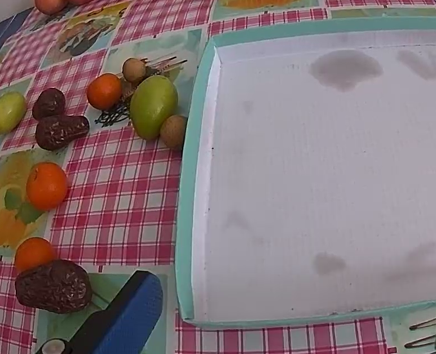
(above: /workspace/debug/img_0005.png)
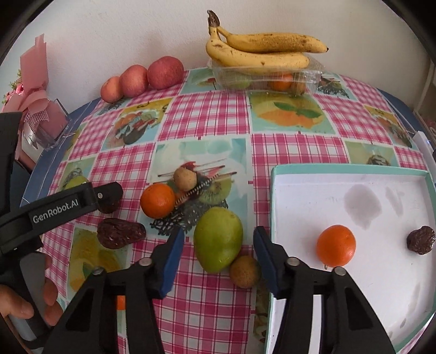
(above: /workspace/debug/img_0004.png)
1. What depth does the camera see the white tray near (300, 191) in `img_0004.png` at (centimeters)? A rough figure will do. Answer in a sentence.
Relative to the camera, the white tray near (300, 191) in `img_0004.png` sits at a depth of 15 cm.
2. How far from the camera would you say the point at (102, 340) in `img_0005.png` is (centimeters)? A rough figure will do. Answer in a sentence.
The point at (102, 340) in `img_0005.png` appears at a camera distance of 8 cm.
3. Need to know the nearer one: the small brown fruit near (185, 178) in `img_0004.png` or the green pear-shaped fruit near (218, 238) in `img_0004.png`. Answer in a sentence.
Between the small brown fruit near (185, 178) in `img_0004.png` and the green pear-shaped fruit near (218, 238) in `img_0004.png`, the lens is nearest to the green pear-shaped fruit.
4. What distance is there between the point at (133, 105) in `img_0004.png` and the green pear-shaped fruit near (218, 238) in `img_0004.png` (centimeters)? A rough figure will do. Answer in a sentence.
The distance from the point at (133, 105) in `img_0004.png` to the green pear-shaped fruit near (218, 238) in `img_0004.png` is 32 cm.
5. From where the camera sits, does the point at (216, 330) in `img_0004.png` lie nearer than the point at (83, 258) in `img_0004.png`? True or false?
true
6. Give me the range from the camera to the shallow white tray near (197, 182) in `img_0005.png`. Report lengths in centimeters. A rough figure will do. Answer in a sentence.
The depth of the shallow white tray near (197, 182) in `img_0005.png` is 23 cm.
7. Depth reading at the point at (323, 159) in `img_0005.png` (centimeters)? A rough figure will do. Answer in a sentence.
The distance between the lens and the point at (323, 159) in `img_0005.png` is 22 cm.
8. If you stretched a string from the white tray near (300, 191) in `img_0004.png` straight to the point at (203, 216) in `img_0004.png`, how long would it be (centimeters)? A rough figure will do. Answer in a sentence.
The 3D distance between the white tray near (300, 191) in `img_0004.png` and the point at (203, 216) in `img_0004.png` comes to 10 cm.
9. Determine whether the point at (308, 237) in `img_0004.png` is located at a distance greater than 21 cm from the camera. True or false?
false
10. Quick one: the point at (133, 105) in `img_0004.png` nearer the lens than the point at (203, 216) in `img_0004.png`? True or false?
false
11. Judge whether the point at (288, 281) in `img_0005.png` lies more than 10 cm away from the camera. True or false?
true
